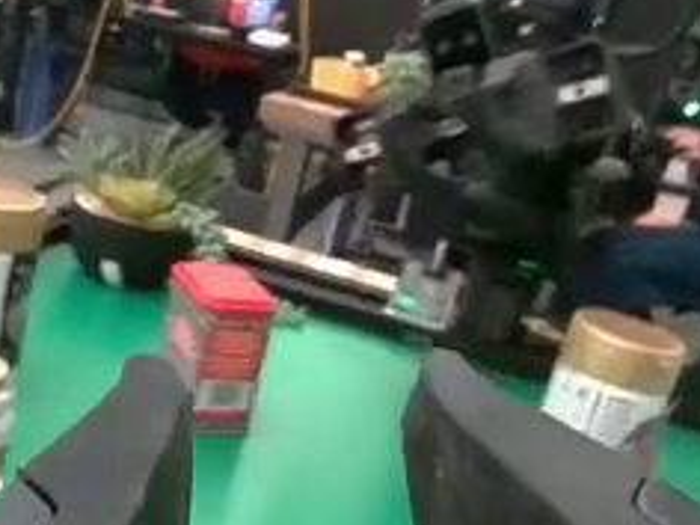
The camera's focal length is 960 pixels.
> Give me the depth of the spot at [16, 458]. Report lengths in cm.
46.7 cm
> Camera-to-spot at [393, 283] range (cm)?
89.1 cm
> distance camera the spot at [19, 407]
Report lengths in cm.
51.8 cm
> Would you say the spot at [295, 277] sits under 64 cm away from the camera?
no
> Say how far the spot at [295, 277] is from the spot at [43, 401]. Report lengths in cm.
34.6 cm
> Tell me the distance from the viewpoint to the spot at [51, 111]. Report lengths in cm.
441.0 cm
